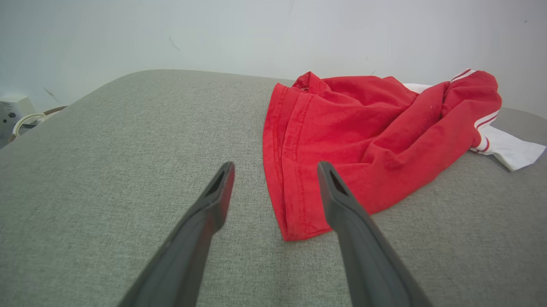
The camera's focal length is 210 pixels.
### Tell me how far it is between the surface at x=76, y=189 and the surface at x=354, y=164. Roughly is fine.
26 cm

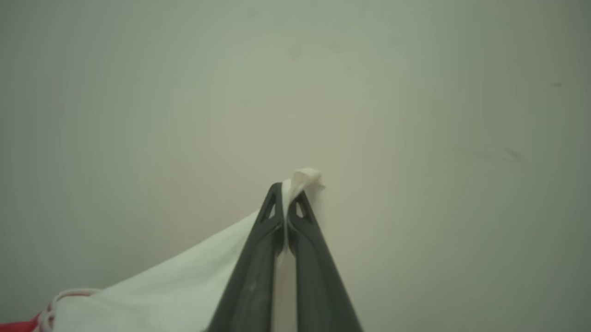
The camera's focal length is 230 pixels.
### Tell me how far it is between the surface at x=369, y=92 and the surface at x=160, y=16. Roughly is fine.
30 cm

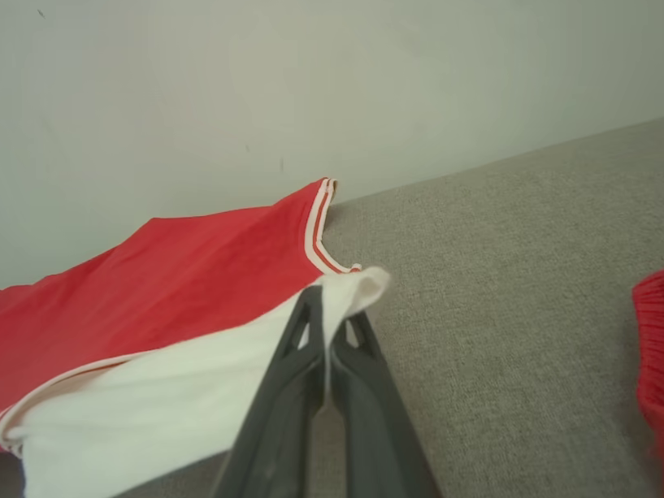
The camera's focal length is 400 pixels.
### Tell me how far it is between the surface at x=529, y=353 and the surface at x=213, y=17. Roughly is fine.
44 cm

